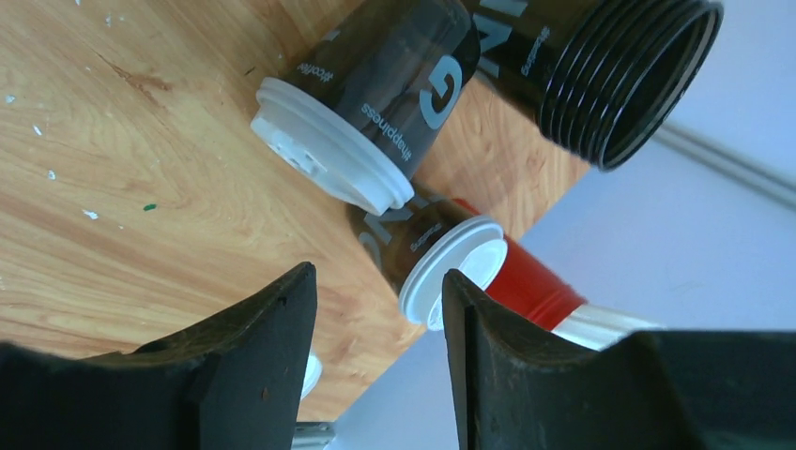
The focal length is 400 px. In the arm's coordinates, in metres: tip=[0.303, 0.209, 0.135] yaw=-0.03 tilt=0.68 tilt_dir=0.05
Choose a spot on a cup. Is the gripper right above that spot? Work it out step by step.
Cup: pixel (355, 112)
Going straight down, the gripper lands at: (240, 127)
Error right in the picture: about 0.033 m
Error up in the picture: about 0.026 m
Picture right, in the arm's axes = (cos(yaw), sin(yaw)) = (cos(-0.03), sin(-0.03)) = (1.000, -0.030)
Picture up, in the arm's axes = (-sin(yaw), cos(yaw)) = (0.030, 1.000)
Move = error right * picture right + error up * picture up = 0.033 * (1.000, -0.030) + 0.026 * (0.030, 1.000) = (0.034, 0.025) m
New position = tip + move = (0.303, 0.209) + (0.034, 0.025) = (0.337, 0.234) m
Distance to move = sqrt(0.034^2 + 0.025^2) = 0.042 m
Lined up (within 0.02 m)? 0.042 >= 0.02, so no
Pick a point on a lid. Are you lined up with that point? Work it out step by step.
Lid: pixel (308, 135)
Going straight down, the gripper lands at: (240, 127)
Error right in the picture: about 0.012 m
Error up in the picture: about 0.020 m
Picture right, in the arm's axes = (cos(yaw), sin(yaw)) = (cos(-0.03), sin(-0.03)) = (1.000, -0.030)
Picture up, in the arm's axes = (-sin(yaw), cos(yaw)) = (0.030, 1.000)
Move = error right * picture right + error up * picture up = 0.012 * (1.000, -0.030) + 0.020 * (0.030, 1.000) = (0.013, 0.020) m
New position = tip + move = (0.303, 0.209) + (0.013, 0.020) = (0.316, 0.229) m
Distance to move = sqrt(0.013^2 + 0.020^2) = 0.024 m
Lined up (within 0.02 m)? 0.024 >= 0.02, so no
